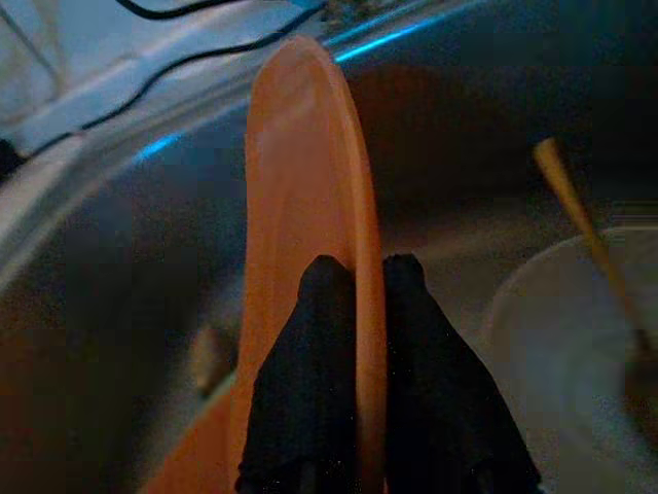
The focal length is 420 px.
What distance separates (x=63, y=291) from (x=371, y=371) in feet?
0.998

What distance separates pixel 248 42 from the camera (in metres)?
0.333

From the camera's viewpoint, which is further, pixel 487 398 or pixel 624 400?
pixel 624 400

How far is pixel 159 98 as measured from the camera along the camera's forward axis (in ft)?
1.192

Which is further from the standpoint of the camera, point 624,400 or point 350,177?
point 624,400

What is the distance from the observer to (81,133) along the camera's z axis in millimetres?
404

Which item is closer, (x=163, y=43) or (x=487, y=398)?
(x=487, y=398)

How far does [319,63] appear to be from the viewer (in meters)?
0.118

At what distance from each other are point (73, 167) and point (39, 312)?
13.5cm

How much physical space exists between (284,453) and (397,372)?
0.82 inches

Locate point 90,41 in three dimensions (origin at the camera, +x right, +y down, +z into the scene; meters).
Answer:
(-0.213, -0.183, 0.367)

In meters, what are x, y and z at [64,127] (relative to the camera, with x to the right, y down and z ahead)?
(-0.269, -0.120, 0.417)

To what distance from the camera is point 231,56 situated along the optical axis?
0.343 m

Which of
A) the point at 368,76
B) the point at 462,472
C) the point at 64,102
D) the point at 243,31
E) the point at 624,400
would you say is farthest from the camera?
the point at 64,102

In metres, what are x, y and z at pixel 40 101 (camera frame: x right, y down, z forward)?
(-0.291, -0.145, 0.413)

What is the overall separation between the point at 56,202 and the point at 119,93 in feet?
0.445

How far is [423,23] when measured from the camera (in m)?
0.243

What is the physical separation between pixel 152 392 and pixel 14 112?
1.075ft

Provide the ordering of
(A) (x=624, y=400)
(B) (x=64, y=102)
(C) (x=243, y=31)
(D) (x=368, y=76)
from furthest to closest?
(B) (x=64, y=102) → (C) (x=243, y=31) → (D) (x=368, y=76) → (A) (x=624, y=400)

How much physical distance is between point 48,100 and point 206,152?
0.725ft

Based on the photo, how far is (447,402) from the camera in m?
0.058

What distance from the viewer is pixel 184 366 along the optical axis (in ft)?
1.146

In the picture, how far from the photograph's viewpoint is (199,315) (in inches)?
14.72
